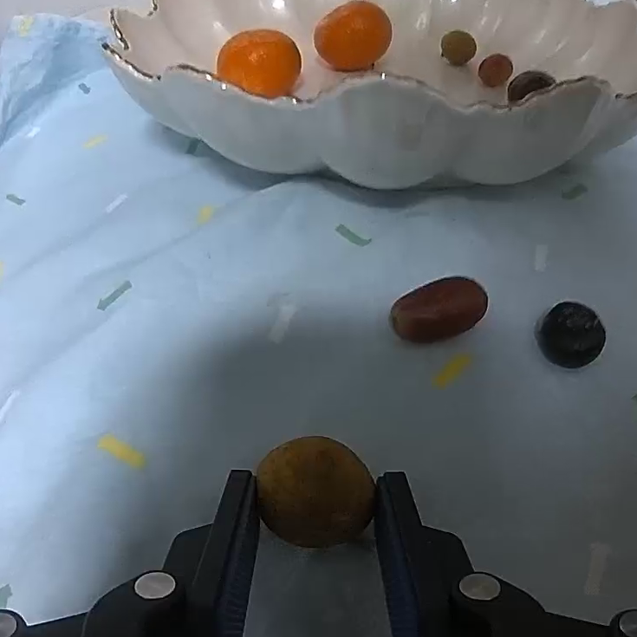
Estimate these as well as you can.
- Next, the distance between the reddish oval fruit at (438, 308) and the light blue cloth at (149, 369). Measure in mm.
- 91 mm
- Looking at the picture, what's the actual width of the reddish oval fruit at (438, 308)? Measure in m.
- 0.019 m
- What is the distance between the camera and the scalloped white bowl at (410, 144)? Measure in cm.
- 15.6 cm
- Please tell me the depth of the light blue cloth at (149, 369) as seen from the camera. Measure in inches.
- 6.3 in
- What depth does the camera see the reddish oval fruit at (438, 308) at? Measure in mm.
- 158 mm
